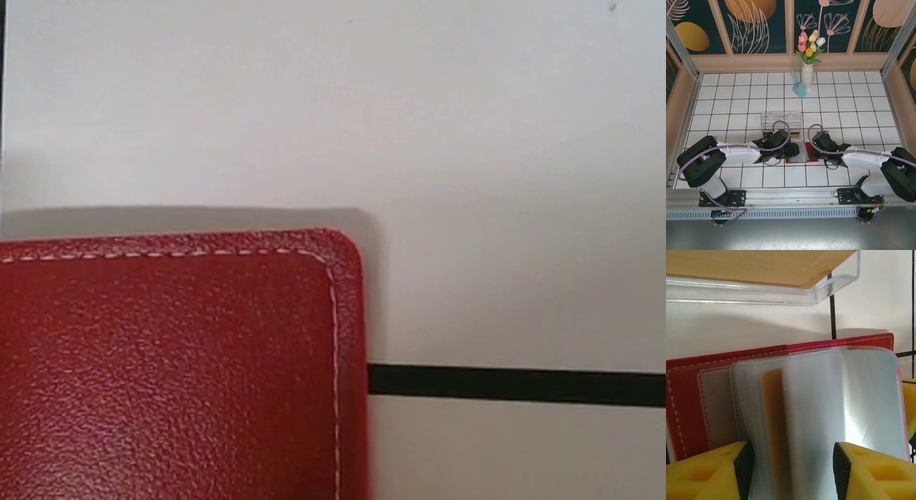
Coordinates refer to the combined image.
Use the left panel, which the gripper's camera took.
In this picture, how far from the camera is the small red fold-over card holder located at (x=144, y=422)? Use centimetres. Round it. around 10 cm
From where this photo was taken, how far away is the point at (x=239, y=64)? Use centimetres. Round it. around 11 cm
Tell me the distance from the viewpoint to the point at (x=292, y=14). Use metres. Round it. around 0.10 m
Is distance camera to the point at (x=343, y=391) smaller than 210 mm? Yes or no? yes
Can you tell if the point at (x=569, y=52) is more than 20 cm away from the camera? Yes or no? no
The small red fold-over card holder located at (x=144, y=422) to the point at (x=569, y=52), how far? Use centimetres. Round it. around 7 cm
